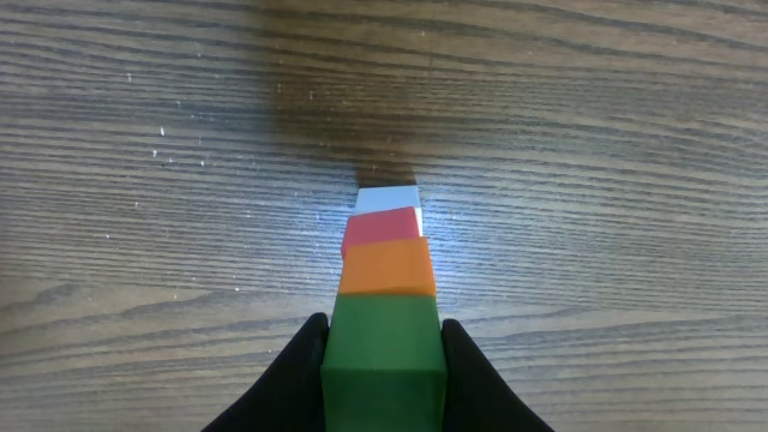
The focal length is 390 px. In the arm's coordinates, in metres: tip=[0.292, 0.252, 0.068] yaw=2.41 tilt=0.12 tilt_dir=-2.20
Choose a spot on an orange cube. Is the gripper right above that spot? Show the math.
Orange cube: at (384, 267)
Going straight down, the gripper lands at: (383, 340)
Gap right in the picture ~ 0.000 m
Gap up in the picture ~ 0.011 m
Picture right, in the arm's axes = (cos(yaw), sin(yaw)) = (cos(2.41), sin(2.41)) = (-0.744, 0.668)
Picture up, in the arm's axes = (-sin(yaw), cos(yaw)) = (-0.668, -0.744)
Move = gap right * picture right + gap up * picture up = 0.000 * (-0.744, 0.668) + 0.011 * (-0.668, -0.744) = (-0.007, -0.008) m
New position = tip + move = (0.292, 0.252) + (-0.007, -0.008) = (0.285, 0.244) m
Distance to move = sqrt((-0.007)**2 + (-0.008)**2) = 0.011 m
Lined up (within 0.02 m)? 0.011 < 0.02, so yes
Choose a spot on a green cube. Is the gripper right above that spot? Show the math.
Green cube: at (383, 359)
Going straight down, the gripper lands at: (383, 340)
Gap right in the picture ~ 0.000 m
Gap up in the picture ~ 0.007 m (as if seen from straight overhead; perspective puts the point's pixel below the landing spot)
Picture right, in the arm's axes = (cos(yaw), sin(yaw)) = (cos(2.41), sin(2.41)) = (-0.744, 0.668)
Picture up, in the arm's axes = (-sin(yaw), cos(yaw)) = (-0.668, -0.744)
Move = gap right * picture right + gap up * picture up = 0.000 * (-0.744, 0.668) + 0.007 * (-0.668, -0.744) = (-0.005, -0.005) m
New position = tip + move = (0.292, 0.252) + (-0.005, -0.005) = (0.287, 0.247) m
Distance to move = sqrt((-0.005)**2 + (-0.005)**2) = 0.007 m
Lined up (within 0.02 m)? 0.007 < 0.02, so yes
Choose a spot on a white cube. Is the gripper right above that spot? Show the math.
White cube: at (390, 197)
Going straight down, the gripper lands at: (383, 340)
Gap right in the picture ~ 0.001 m
Gap up in the picture ~ 0.016 m
Picture right, in the arm's axes = (cos(yaw), sin(yaw)) = (cos(2.41), sin(2.41)) = (-0.744, 0.668)
Picture up, in the arm's axes = (-sin(yaw), cos(yaw)) = (-0.668, -0.744)
Move = gap right * picture right + gap up * picture up = 0.001 * (-0.744, 0.668) + 0.016 * (-0.668, -0.744) = (-0.011, -0.011) m
New position = tip + move = (0.292, 0.252) + (-0.011, -0.011) = (0.281, 0.241) m
Distance to move = sqrt((-0.011)**2 + (-0.011)**2) = 0.016 m
Lined up (within 0.02 m)? 0.016 < 0.02, so yes
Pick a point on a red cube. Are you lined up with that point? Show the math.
Red cube: at (383, 226)
Going straight down, the gripper lands at: (383, 340)
Gap right in the picture ~ -0.001 m
Gap up in the picture ~ 0.014 m
Picture right, in the arm's axes = (cos(yaw), sin(yaw)) = (cos(2.41), sin(2.41)) = (-0.744, 0.668)
Picture up, in the arm's axes = (-sin(yaw), cos(yaw)) = (-0.668, -0.744)
Move = gap right * picture right + gap up * picture up = -0.001 * (-0.744, 0.668) + 0.014 * (-0.668, -0.744) = (-0.009, -0.011) m
New position = tip + move = (0.292, 0.252) + (-0.009, -0.011) = (0.283, 0.241) m
Distance to move = sqrt((-0.009)**2 + (-0.011)**2) = 0.014 m
Lined up (within 0.02 m)? 0.014 < 0.02, so yes
